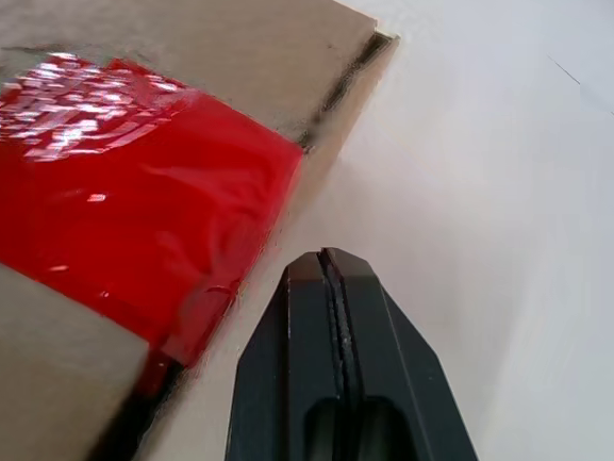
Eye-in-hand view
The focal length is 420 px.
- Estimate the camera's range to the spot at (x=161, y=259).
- 7.3 centimetres
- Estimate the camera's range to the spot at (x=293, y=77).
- 9.9 centimetres
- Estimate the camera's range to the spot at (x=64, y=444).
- 6.2 centimetres
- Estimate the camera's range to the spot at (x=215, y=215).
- 7.8 centimetres
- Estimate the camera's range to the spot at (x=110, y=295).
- 6.8 centimetres
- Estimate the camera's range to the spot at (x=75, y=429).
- 6.3 centimetres
